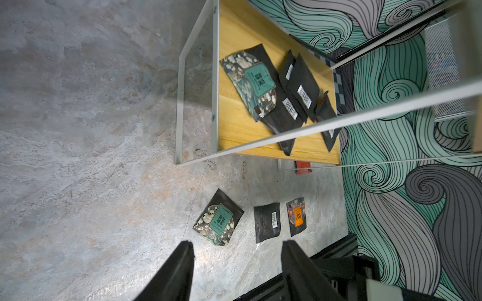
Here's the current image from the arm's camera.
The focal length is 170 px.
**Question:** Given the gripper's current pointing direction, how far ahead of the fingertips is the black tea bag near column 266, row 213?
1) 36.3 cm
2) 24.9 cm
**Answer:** 2

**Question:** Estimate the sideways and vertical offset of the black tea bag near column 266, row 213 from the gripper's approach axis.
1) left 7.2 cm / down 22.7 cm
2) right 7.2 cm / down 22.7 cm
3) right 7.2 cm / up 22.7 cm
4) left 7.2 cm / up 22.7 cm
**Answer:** 2

